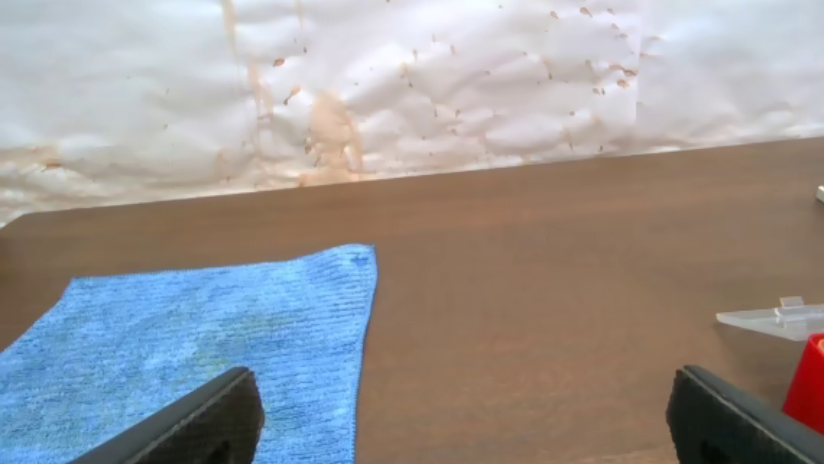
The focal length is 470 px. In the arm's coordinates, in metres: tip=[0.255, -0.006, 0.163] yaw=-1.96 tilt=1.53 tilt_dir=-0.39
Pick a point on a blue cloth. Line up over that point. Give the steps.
Blue cloth: pixel (139, 334)
Going straight down, the gripper lands: below the image
Offset right in the image ~ -0.285 m
Offset up in the image ~ 0.210 m
Image right, in the arm's axes = (cos(yaw), sin(yaw)) = (cos(-1.96), sin(-1.96)) = (-0.379, -0.925)
Image up, in the arm's axes = (-sin(yaw), cos(yaw)) = (0.925, -0.379)
Move = offset right * image right + offset up * image up = -0.285 * (-0.379, -0.925) + 0.210 * (0.925, -0.379) = (0.302, 0.184) m
Target = tip + move = (0.255, -0.006) + (0.302, 0.184) = (0.557, 0.178) m
Distance to move = sqrt(0.302**2 + 0.184**2) = 0.354 m
Lined up before the move (within 0.02 m)? 0.354 >= 0.02, so no
